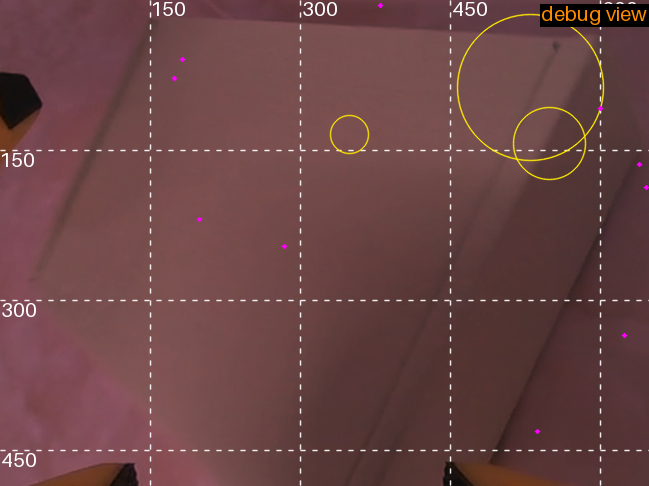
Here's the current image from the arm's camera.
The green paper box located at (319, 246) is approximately 10.1 centimetres in width.
